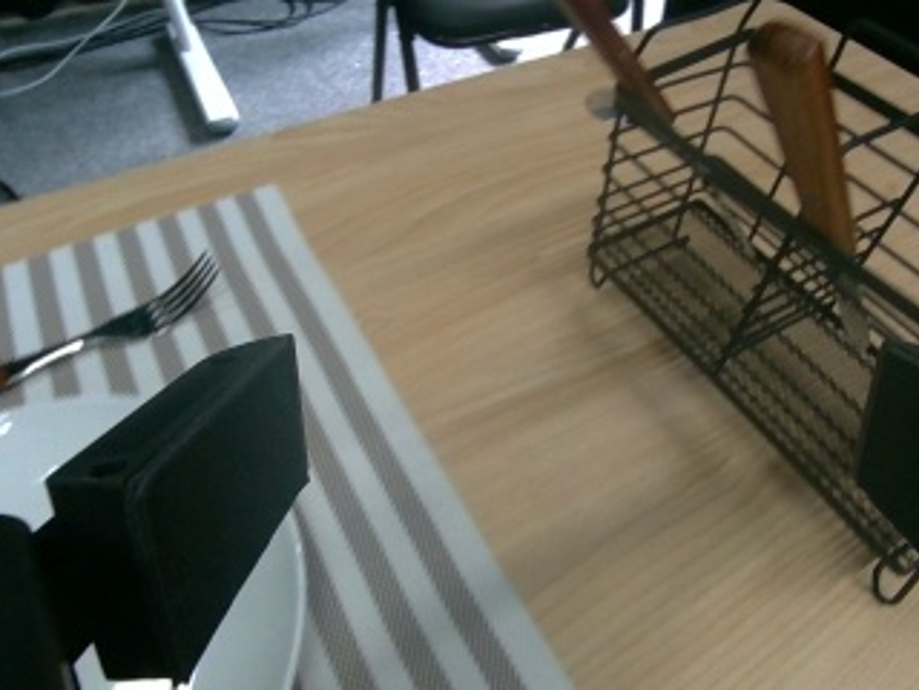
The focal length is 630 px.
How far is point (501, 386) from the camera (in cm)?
30.6
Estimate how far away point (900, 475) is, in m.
0.085
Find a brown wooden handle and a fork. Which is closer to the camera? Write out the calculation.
Brown wooden handle: pixel (788, 50), depth: about 13.1 cm
Fork: pixel (153, 317), depth: about 31.8 cm
Compare the depths: 13.1 < 31.8
Answer: brown wooden handle
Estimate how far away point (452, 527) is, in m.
0.261
